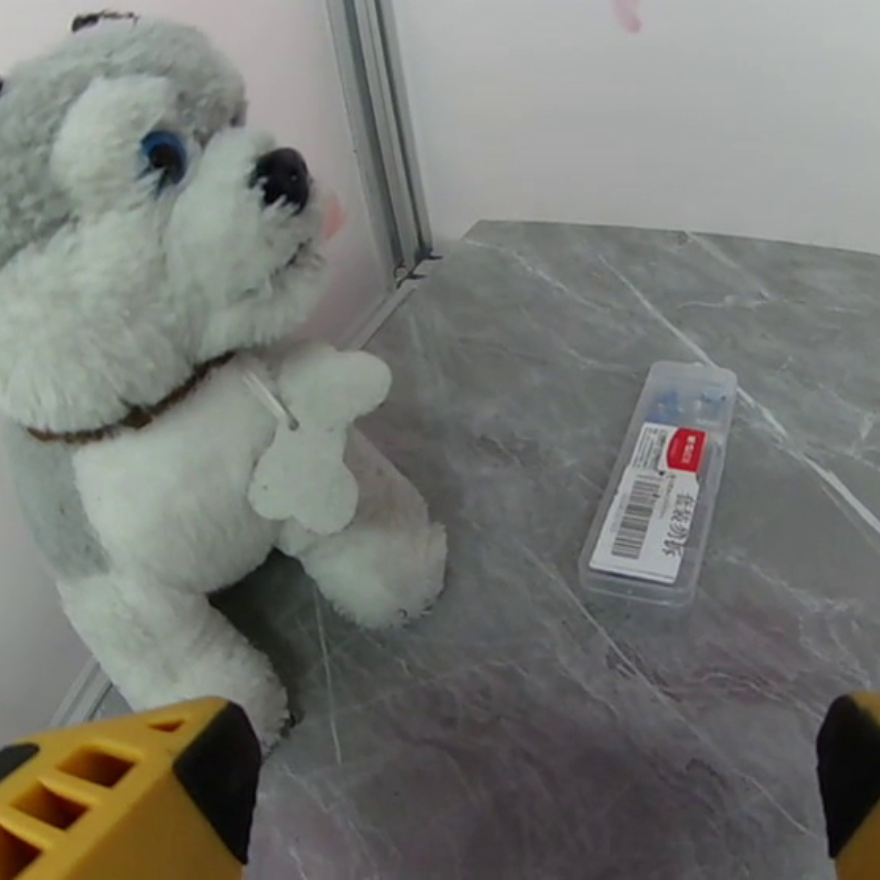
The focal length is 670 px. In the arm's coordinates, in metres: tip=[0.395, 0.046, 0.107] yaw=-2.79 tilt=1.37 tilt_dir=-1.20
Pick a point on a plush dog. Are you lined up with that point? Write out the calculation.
Plush dog: at (147, 330)
Where the gripper would land if lowered vertically: (578, 868)
Gap right in the image: about -0.087 m
Gap up in the image: about 0.070 m
Image right, in the arm's axes = (cos(yaw), sin(yaw)) = (cos(-2.79), sin(-2.79)) = (-0.939, -0.344)
Image up, in the arm's axes = (-sin(yaw), cos(yaw)) = (0.344, -0.939)
Move = gap right * image right + gap up * image up = -0.087 * (-0.939, -0.344) + 0.070 * (0.344, -0.939) = (0.106, -0.036) m
Goal = tip + move = (0.395, 0.046) + (0.106, -0.036) = (0.501, 0.010) m
Distance to move = sqrt(0.106^2 + (-0.036)^2) = 0.112 m
Lined up (within 0.02 m)? 0.112 >= 0.02, so no
